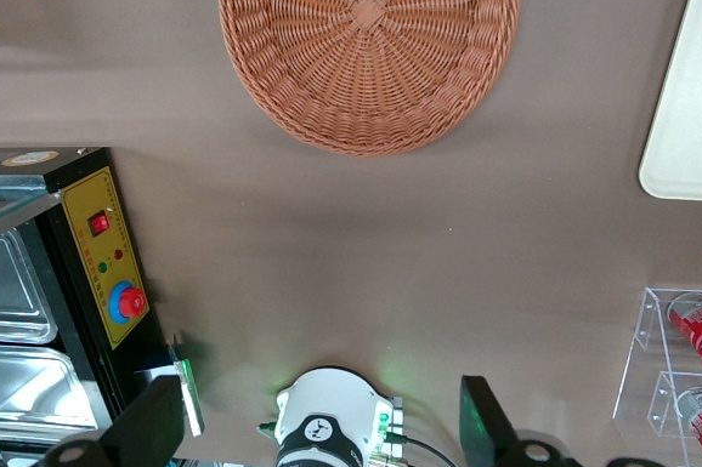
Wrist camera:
Operator: What's the along-axis gap between the gripper tips and the basket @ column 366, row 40? I need it in millimeters. A rough figure will do. Use a full sentence.
Robot: Projected onto the approach axis, the distance from the fingertips to the basket comes to 384 mm.
Operator: Compared with the jaws, is the basket on the left or the right? Use a full sentence.
Robot: Aligning the TCP with the basket requires a shift to the right.
Operator: Should the arm shift up or down, in the image from its camera, to be aimed at the basket? Use a full sentence.
Robot: To line up on the basket, the camera view shows the gripper should go up.
